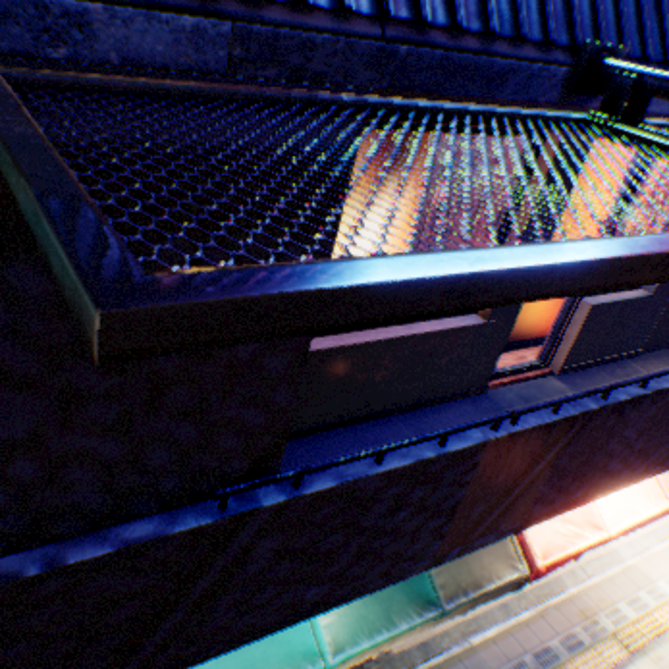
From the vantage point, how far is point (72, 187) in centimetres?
85

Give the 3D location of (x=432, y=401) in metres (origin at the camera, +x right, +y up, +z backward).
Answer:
(0.86, -0.62, -5.79)

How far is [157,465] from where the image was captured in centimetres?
255

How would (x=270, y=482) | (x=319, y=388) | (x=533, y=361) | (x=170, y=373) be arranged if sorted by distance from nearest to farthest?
(x=170, y=373) < (x=270, y=482) < (x=319, y=388) < (x=533, y=361)

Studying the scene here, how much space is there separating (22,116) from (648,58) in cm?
281

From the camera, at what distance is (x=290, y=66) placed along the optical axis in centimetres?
194

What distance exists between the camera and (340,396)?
5009mm

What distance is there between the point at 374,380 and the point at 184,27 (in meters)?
3.75

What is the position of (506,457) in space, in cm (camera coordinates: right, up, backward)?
(106, -78, -407)

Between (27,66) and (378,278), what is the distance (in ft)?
4.14

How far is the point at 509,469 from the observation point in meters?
4.20

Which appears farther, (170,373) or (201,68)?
(170,373)

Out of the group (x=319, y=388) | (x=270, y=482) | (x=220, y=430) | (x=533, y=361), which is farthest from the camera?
(x=533, y=361)

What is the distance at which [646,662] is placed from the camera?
9447 millimetres

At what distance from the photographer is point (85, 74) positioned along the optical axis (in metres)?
1.52

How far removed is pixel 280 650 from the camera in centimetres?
511

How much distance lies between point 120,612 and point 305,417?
2368mm

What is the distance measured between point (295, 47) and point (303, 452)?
136 inches

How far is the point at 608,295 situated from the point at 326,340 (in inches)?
141

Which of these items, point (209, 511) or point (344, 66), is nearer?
point (344, 66)

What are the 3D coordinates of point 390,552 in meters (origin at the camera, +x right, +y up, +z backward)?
(0.32, -1.35, -3.91)

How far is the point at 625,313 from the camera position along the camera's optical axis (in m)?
6.98

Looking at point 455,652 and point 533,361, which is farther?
point 455,652
